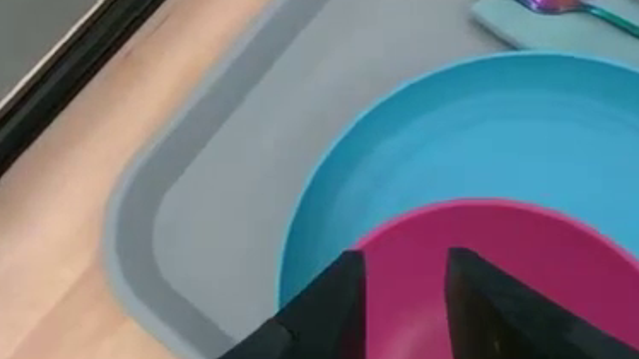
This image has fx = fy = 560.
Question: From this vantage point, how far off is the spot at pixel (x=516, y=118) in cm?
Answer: Approx. 30.6 cm

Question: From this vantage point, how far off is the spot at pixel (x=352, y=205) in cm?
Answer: Approx. 30.2 cm

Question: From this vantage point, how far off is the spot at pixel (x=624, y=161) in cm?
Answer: Approx. 28.6 cm

